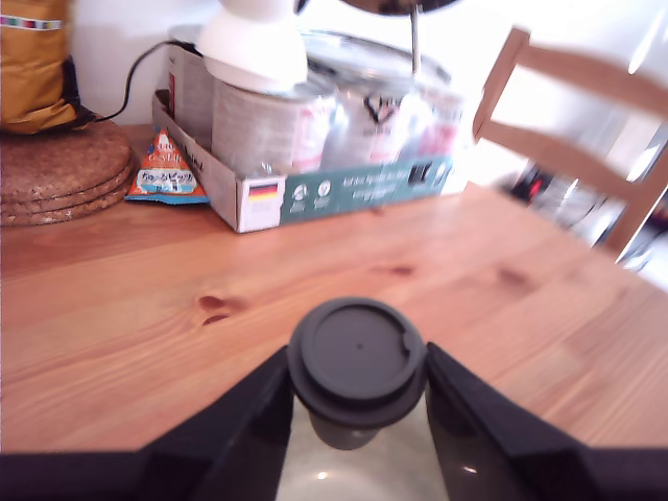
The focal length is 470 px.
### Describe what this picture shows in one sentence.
A gripper holds a round dark grey object over a wooden table, with a cardboard tray of containers, a stack of round cork mats and a small orange and blue packet behind it.

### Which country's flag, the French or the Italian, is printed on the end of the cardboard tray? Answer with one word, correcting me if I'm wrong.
German

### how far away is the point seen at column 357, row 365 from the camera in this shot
About 11.0 centimetres.

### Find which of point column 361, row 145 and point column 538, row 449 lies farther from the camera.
Point column 361, row 145.

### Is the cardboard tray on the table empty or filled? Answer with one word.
Filled

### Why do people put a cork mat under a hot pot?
To protect the surface from heat

